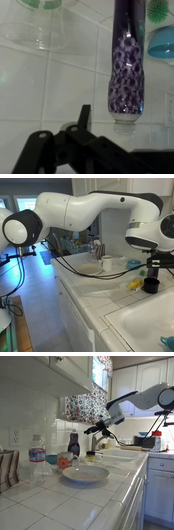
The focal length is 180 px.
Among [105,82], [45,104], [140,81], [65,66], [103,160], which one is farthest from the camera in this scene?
[105,82]

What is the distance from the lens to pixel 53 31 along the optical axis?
33.4 centimetres

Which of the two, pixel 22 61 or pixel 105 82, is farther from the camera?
pixel 105 82

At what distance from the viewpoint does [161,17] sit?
302 millimetres

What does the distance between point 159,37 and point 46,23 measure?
234 millimetres

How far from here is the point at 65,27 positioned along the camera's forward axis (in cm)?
35.0

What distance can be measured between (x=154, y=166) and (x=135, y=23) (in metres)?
0.18

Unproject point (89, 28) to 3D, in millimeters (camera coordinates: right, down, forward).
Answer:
(6, -126, 385)

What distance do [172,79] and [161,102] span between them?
0.11 m

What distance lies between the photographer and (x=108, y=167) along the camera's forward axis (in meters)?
0.08

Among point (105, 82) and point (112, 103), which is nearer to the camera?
point (112, 103)

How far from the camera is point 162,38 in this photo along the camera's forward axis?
1.204 ft

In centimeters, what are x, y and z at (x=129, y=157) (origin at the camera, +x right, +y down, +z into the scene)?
(1.9, 3.2, 8.0)

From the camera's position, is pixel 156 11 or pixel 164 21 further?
pixel 164 21

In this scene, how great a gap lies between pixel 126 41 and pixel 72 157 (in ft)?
0.49

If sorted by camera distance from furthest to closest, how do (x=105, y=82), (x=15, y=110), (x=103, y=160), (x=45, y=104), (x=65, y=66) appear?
(x=105, y=82)
(x=65, y=66)
(x=45, y=104)
(x=15, y=110)
(x=103, y=160)

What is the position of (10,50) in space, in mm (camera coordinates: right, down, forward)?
(-117, -56, 290)

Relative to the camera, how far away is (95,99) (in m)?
0.39

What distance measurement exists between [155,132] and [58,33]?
39.8cm

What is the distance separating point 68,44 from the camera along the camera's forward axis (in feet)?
1.16

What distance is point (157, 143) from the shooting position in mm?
529

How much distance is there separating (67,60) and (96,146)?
0.906 ft

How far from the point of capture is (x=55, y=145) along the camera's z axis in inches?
4.40
